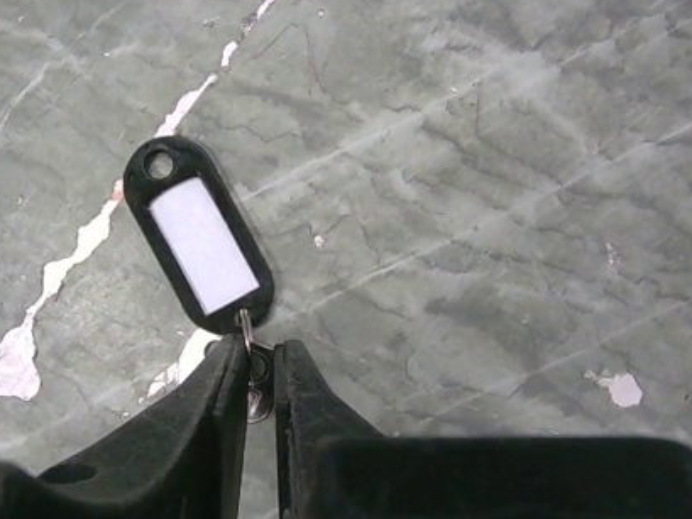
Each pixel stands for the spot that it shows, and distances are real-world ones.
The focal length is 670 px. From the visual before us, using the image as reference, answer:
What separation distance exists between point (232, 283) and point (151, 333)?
0.081 feet

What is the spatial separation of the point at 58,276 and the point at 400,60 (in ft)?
0.311

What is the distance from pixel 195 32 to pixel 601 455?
13.8 centimetres

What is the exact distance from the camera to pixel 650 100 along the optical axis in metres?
0.147

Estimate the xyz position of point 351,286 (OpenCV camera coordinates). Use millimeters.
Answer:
(1, 6, 153)

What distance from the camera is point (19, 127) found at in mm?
153

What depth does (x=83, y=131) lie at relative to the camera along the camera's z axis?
0.501ft

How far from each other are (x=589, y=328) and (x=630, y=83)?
53 mm

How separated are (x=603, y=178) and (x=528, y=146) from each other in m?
0.017

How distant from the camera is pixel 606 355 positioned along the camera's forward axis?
0.498 feet

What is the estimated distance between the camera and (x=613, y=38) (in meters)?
0.146

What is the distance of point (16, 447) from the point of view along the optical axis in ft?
0.528

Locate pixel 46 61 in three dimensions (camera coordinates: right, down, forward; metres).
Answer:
(-0.071, -0.047, 0.151)

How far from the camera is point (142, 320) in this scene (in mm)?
156

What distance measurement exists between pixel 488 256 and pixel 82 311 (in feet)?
0.317

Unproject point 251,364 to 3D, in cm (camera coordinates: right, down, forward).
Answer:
(-2.2, 2.4, 15.3)

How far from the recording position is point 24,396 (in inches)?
6.28

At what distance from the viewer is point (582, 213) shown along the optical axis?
14.9 centimetres
